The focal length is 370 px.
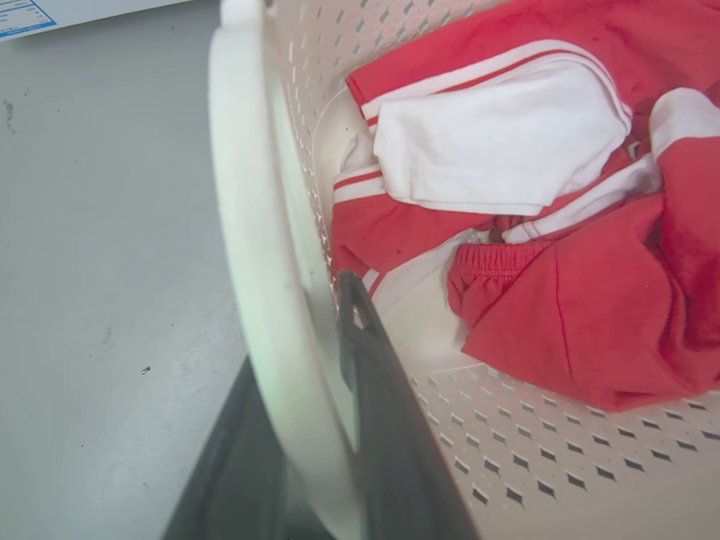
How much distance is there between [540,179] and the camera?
0.199m

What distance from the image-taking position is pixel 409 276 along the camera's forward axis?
23.2 centimetres

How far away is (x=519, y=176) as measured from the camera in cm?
19.9

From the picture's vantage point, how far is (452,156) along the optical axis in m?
0.190
